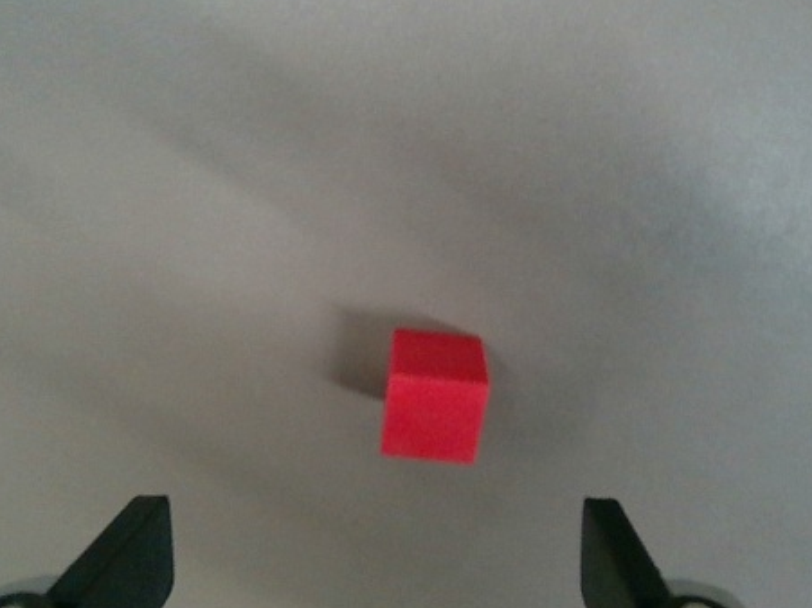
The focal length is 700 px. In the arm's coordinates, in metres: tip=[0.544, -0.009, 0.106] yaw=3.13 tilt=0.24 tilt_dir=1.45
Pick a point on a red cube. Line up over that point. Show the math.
Red cube: at (433, 394)
Spot straight below the gripper: (395, 394)
Gap right in the picture ≈ 0.013 m
Gap up in the picture ≈ -0.001 m
Picture right, in the arm's axes = (cos(yaw), sin(yaw)) = (cos(3.13), sin(3.13)) = (-1.000, 0.012)
Picture up, in the arm's axes = (-sin(yaw), cos(yaw)) = (-0.012, -1.000)
Move = gap right × picture right + gap up × picture up = 0.013 × (-1.000, 0.012) + (-0.001) × (-0.012, -1.000) = (-0.013, 0.001) m
New position = tip + move = (0.544, -0.009) + (-0.013, 0.001) = (0.531, -0.008) m
Distance to move = √((-0.013)² + 0.001²) = 0.013 m
Lined up to begin with (within 0.02 m)? 0.013 < 0.02, so yes
